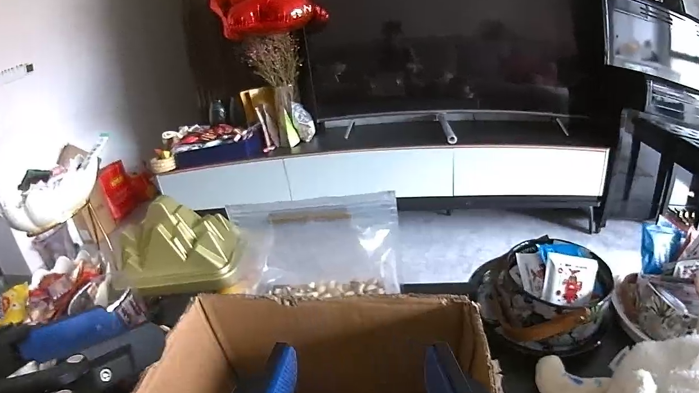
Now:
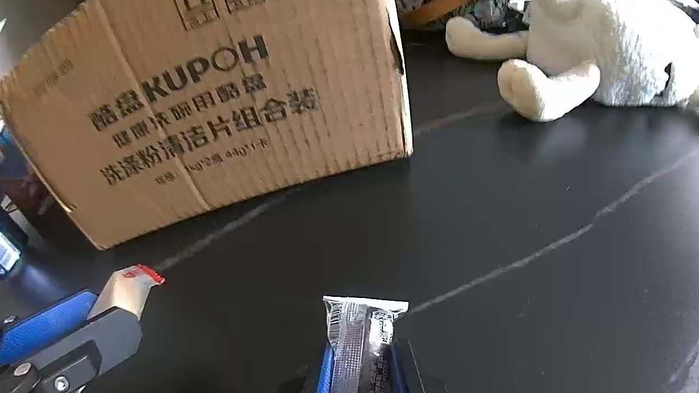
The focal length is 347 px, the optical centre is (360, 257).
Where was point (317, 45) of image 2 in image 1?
out of view
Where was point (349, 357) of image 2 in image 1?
out of view
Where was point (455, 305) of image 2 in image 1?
out of view
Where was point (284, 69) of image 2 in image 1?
out of view
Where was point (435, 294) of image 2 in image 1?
out of view
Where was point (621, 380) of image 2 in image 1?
out of view
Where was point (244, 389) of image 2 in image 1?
out of view
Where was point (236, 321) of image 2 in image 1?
out of view
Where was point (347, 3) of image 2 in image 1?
out of view
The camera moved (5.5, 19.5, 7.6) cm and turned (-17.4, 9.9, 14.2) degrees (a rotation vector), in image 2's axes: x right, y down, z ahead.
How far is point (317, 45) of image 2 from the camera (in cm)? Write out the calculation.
In image 1: out of view, so can't triangulate
Depth by eye ≈ 13.6 cm
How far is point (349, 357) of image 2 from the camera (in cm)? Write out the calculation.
In image 1: out of view, so can't triangulate
Depth by eye ≈ 11.6 cm
